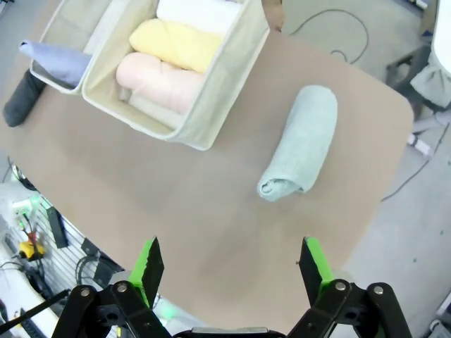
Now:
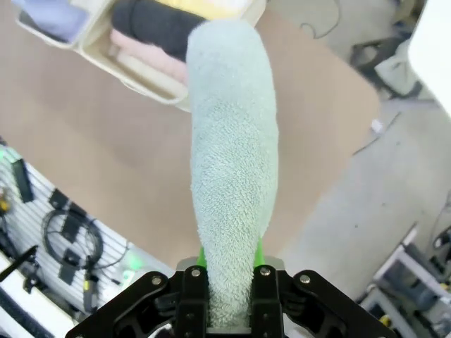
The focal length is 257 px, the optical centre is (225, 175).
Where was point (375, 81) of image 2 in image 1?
[411, 96]
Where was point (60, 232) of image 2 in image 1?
[94, 278]
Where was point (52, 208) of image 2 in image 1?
[85, 254]
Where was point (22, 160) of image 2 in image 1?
[54, 208]
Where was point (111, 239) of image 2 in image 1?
hidden
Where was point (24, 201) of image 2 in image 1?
[59, 247]
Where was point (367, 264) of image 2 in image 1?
[428, 299]
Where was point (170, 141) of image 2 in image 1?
[187, 183]
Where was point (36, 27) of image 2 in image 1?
[49, 76]
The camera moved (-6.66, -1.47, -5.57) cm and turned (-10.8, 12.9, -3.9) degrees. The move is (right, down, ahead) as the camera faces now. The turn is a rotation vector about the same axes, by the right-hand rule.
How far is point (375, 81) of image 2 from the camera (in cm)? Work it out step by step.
Match in image 1: (411, 96)
Lens distortion: too large to triangulate
Estimated depth ~ 101.0 cm
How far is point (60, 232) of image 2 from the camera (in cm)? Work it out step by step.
Match in image 1: (94, 278)
Lens distortion: too large to triangulate
Estimated depth ~ 70.5 cm
